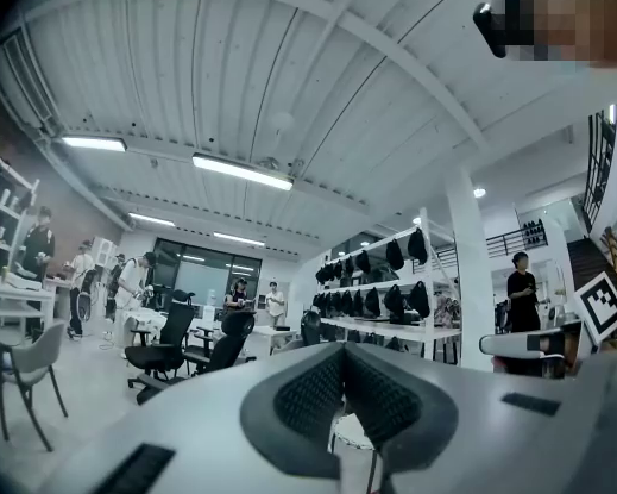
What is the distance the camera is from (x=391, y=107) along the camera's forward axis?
131.3cm

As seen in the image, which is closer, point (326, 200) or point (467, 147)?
point (467, 147)

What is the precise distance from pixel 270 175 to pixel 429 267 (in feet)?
6.091

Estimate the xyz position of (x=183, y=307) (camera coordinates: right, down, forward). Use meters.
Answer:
(-1.474, 0.682, 1.872)

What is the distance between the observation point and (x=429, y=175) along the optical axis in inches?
72.42

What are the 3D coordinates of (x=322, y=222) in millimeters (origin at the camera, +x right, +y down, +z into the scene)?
(293, -527, 3739)

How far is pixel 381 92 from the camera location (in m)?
1.206

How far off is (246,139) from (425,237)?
215.4cm

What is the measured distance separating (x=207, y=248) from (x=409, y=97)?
17.439ft

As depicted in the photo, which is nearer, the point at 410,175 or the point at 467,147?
the point at 467,147

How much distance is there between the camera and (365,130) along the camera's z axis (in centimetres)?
161.7

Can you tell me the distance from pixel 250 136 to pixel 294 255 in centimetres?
345.4

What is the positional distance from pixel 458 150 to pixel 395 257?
149.4 cm

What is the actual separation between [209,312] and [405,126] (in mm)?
5575

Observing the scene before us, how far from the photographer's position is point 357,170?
221.2cm

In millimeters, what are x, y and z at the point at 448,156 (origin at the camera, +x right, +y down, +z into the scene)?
(1552, -1068, 1549)

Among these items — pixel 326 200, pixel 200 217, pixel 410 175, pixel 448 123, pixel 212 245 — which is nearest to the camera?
pixel 448 123

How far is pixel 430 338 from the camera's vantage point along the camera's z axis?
3.085 ft

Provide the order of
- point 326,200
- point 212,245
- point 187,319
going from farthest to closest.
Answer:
point 212,245 > point 326,200 > point 187,319

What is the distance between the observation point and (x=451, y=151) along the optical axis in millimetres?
1528

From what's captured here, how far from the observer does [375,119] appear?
1477 mm

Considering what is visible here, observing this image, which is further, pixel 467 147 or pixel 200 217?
pixel 200 217

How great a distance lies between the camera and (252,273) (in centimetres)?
494.2
